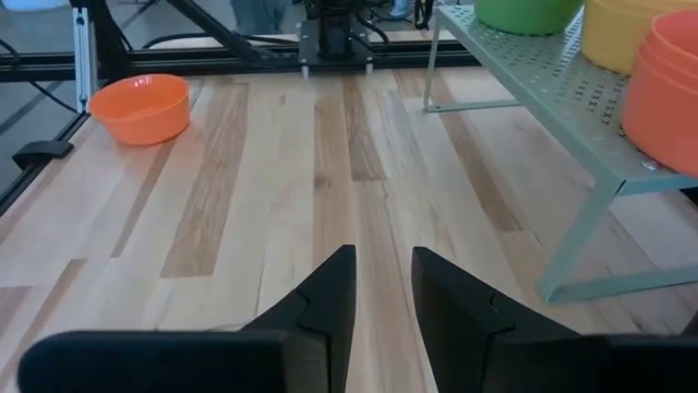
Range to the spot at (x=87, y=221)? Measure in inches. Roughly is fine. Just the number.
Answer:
14
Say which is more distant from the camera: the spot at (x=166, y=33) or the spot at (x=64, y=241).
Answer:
spot at (x=166, y=33)
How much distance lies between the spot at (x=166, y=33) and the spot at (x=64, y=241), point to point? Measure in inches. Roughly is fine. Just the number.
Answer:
22
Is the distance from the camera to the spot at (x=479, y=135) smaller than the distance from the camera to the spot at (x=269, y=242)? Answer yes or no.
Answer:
no
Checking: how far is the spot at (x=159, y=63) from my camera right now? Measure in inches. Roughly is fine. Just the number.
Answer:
23
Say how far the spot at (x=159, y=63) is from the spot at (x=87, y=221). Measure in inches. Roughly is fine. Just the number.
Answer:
14
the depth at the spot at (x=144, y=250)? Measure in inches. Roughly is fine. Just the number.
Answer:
13
